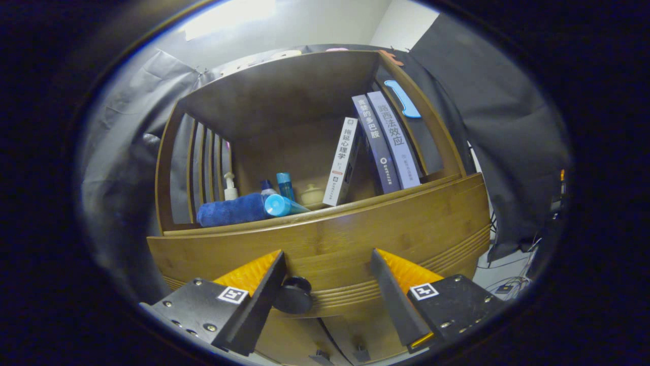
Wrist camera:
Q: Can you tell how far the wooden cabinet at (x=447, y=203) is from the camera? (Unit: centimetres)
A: 17.7 centimetres.
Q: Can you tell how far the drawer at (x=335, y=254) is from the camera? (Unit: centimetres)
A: 16.8 centimetres.
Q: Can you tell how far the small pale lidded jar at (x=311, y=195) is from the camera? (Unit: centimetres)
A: 43.9 centimetres.
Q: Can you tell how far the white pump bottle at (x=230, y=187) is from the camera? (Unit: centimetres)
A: 46.1 centimetres.
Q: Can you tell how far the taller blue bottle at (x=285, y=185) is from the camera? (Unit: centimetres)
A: 46.7 centimetres.
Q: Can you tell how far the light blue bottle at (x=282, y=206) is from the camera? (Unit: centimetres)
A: 20.8 centimetres.
